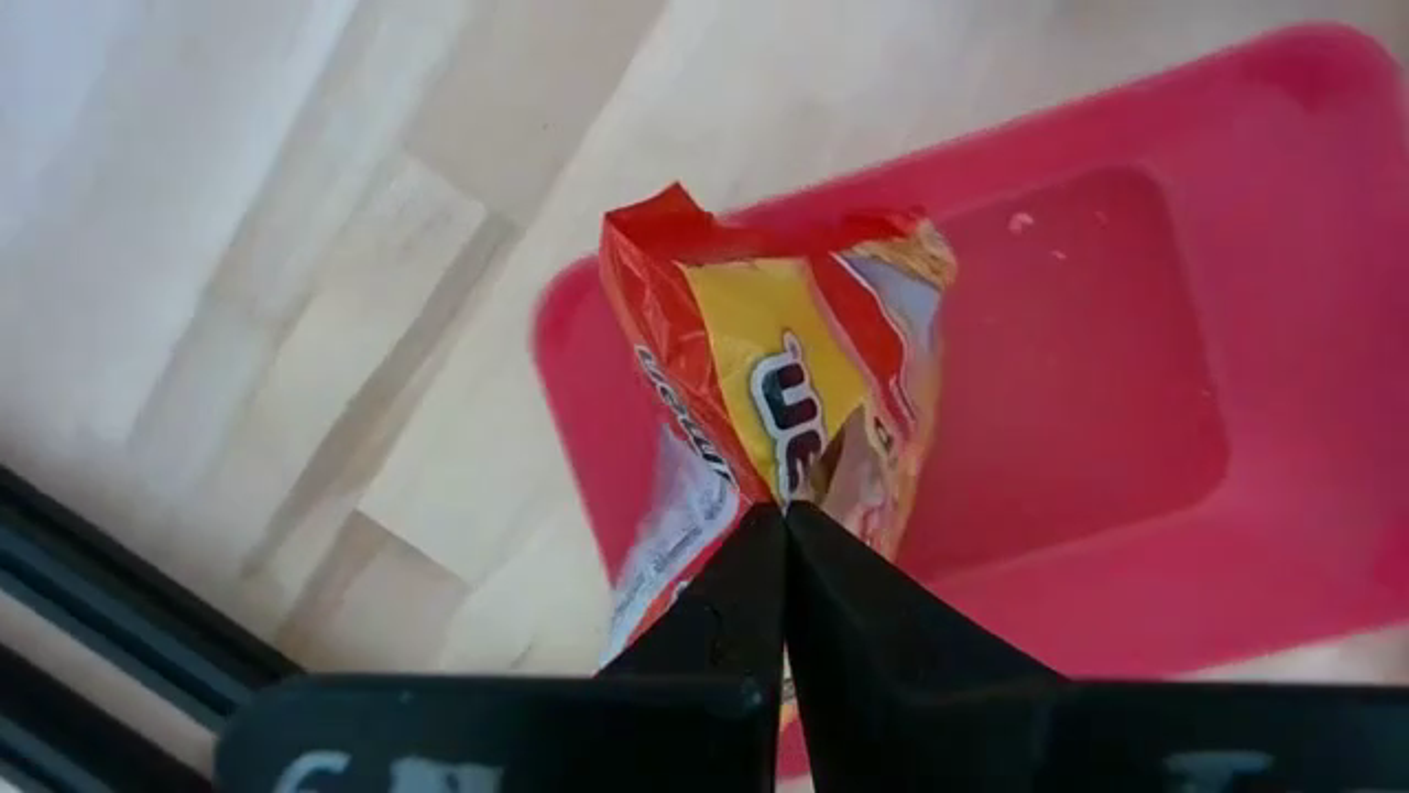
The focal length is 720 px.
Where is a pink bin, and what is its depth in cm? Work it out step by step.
Pixel: (1161, 520)
Opposite edges: (1057, 108), (1238, 656)
Size in pixels = √((1238 - 1057)² + (656 - 108)²) = 577 px
True size ≈ 17.5 cm
Distance = focal length · true size / size in pixels = 720 · 17.5 / 577 = 21.8 cm
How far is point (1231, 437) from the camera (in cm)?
21.1
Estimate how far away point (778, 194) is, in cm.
21.3
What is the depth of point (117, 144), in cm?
22.2
